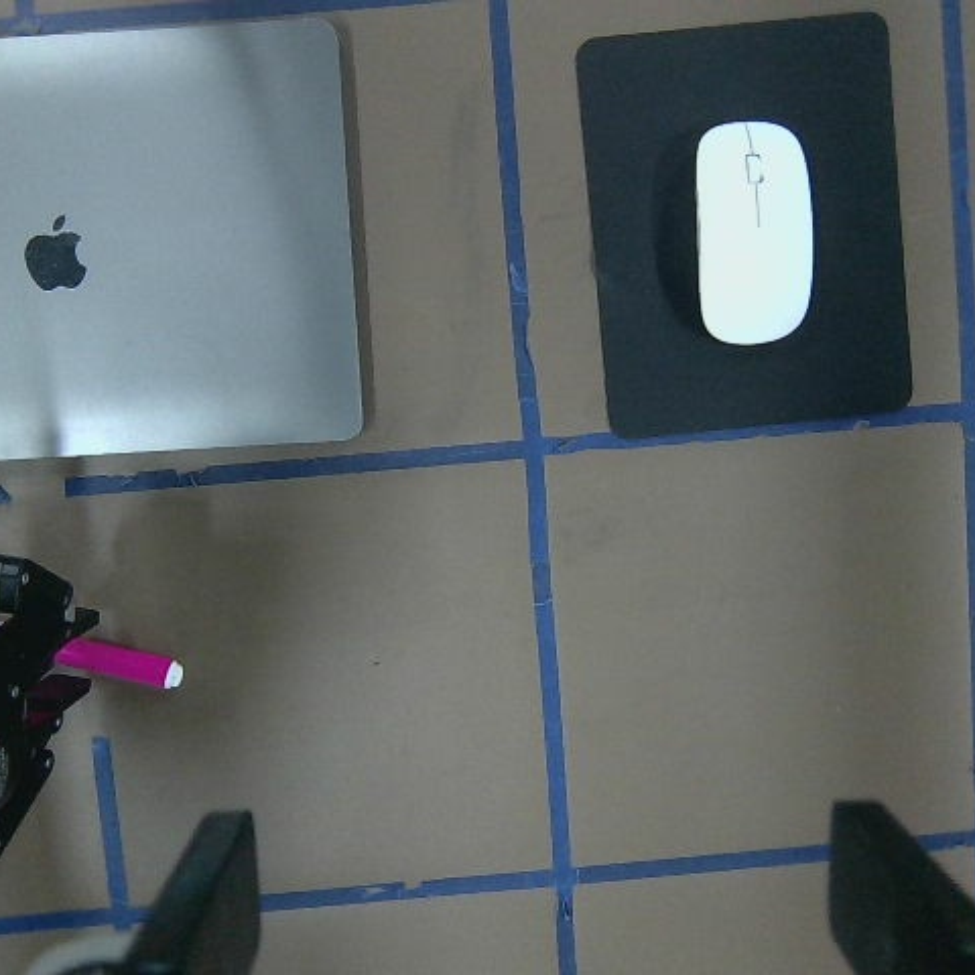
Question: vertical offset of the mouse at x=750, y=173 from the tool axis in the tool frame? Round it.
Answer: up: 18 cm

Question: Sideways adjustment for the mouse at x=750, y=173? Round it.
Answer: right: 13 cm

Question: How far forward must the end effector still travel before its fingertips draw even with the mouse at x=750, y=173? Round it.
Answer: 34 cm

